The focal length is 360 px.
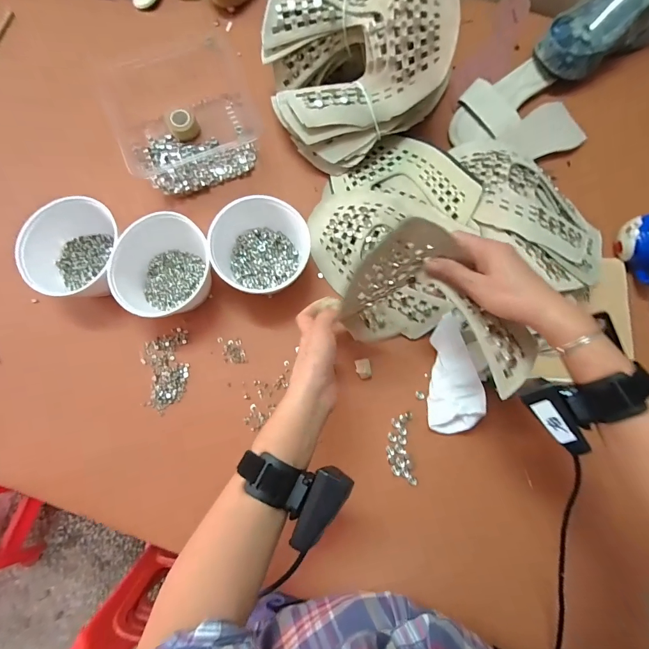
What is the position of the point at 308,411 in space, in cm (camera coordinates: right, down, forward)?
(-1.4, 8.0, 33.4)

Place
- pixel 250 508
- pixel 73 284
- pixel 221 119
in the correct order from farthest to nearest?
pixel 221 119 > pixel 73 284 > pixel 250 508

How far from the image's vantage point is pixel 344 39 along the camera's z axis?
0.529 m

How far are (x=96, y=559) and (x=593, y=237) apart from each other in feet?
5.197

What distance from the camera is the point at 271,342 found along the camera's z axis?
20.44 inches

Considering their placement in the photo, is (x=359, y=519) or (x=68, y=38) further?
(x=68, y=38)

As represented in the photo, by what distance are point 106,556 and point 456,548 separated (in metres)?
1.220

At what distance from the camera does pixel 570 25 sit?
612 millimetres

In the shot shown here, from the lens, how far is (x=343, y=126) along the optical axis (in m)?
0.526

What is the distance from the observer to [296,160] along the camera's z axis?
22.92 inches

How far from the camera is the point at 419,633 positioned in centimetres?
28.4

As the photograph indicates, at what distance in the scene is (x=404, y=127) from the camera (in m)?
0.565

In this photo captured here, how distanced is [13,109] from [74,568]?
1.320 metres

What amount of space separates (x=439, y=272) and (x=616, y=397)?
0.601ft

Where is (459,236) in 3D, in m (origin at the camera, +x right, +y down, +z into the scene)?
(0.133, -0.087, 0.359)

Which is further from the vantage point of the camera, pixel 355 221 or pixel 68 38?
pixel 68 38

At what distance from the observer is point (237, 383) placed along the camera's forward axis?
1.662 ft

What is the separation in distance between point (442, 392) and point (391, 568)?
245 mm

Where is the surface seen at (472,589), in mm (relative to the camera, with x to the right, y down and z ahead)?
(189, 339, 464)

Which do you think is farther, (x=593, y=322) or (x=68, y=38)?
(x=68, y=38)

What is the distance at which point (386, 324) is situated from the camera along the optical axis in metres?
0.516

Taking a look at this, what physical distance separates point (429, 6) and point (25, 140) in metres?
0.627

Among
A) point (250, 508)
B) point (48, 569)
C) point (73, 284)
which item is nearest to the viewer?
point (250, 508)
